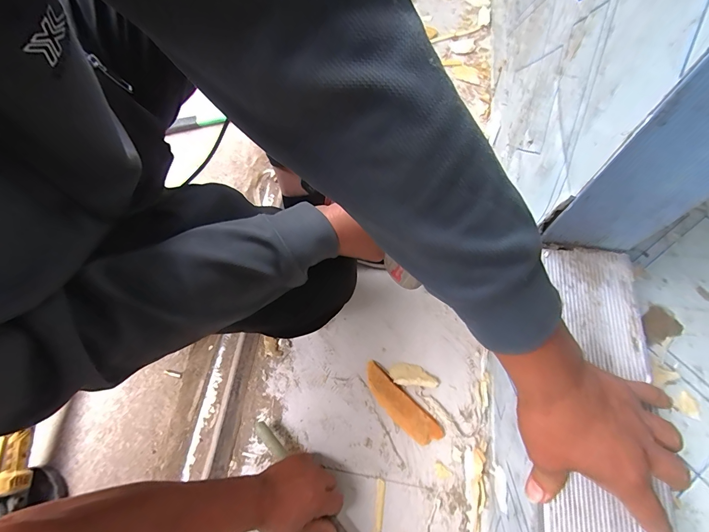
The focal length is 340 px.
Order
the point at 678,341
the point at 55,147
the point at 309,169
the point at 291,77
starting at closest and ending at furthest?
the point at 291,77
the point at 309,169
the point at 55,147
the point at 678,341

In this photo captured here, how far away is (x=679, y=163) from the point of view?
0.257 m

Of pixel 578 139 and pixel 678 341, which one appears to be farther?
pixel 678 341

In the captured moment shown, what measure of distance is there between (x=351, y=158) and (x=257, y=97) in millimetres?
57

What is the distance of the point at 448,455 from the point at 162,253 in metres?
0.474

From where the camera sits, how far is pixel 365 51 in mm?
149

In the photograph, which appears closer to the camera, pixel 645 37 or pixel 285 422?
pixel 645 37

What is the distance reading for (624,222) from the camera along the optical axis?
0.333m

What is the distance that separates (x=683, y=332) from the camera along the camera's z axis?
451 mm

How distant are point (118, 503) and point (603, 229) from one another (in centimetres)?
53.3

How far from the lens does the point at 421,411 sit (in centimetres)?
52.1

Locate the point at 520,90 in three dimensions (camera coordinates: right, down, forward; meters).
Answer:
(0.279, -0.295, 0.570)

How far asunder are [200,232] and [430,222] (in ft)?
0.832

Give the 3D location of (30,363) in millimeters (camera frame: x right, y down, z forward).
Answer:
(-223, 67, 233)

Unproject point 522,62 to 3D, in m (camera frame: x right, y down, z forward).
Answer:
(0.284, -0.344, 0.571)

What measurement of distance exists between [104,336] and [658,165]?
0.454m

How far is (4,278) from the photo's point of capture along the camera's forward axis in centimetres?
21.6

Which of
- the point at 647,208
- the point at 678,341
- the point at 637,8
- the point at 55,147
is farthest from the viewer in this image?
the point at 678,341

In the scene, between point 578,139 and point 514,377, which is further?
point 578,139

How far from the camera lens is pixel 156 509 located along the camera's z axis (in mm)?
318

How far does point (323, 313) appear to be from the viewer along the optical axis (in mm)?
481

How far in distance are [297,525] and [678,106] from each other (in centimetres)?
52.9

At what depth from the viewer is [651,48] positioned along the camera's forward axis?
23.6cm
